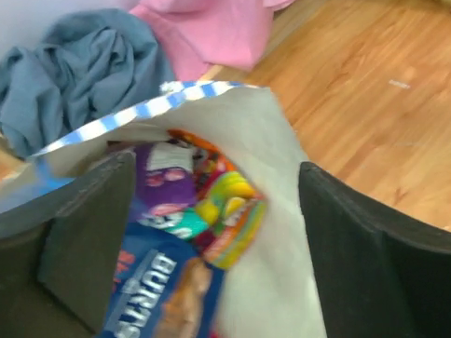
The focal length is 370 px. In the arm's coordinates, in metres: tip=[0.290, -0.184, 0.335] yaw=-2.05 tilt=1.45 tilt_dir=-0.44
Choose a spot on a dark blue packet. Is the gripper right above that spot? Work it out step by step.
Dark blue packet: pixel (150, 300)
Where the gripper would land: (289, 274)
Gap right in the image ≈ -0.125 m
Gap up in the image ≈ -0.024 m
Image right, in the arm's axes = (cos(yaw), sin(yaw)) = (cos(-2.05), sin(-2.05)) = (-0.461, -0.887)
Image up, in the arm's axes = (-sin(yaw), cos(yaw)) = (0.887, -0.461)
Move = gap right × image right + gap up × image up = -0.125 × (-0.461, -0.887) + (-0.024) × (0.887, -0.461) = (0.036, 0.122) m
Target = tip + move = (0.290, -0.184) + (0.036, 0.122) = (0.326, -0.062) m
Distance to move = √(0.036² + 0.122²) = 0.127 m
Lined up (within 0.02 m)? 0.127 ≥ 0.02, so no
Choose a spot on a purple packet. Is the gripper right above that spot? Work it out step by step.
Purple packet: pixel (165, 179)
Where the gripper would land: (289, 274)
Gap right in the image ≈ -0.103 m
Gap up in the image ≈ 0.077 m
Image right, in the arm's axes = (cos(yaw), sin(yaw)) = (cos(-2.05), sin(-2.05)) = (-0.461, -0.887)
Image up, in the arm's axes = (-sin(yaw), cos(yaw)) = (0.887, -0.461)
Move = gap right × image right + gap up × image up = -0.103 × (-0.461, -0.887) + 0.077 × (0.887, -0.461) = (0.116, 0.056) m
Target = tip + move = (0.290, -0.184) + (0.116, 0.056) = (0.406, -0.128) m
Distance to move = √(0.116² + 0.056²) = 0.129 m
Lined up (within 0.02 m)? 0.129 ≥ 0.02, so no
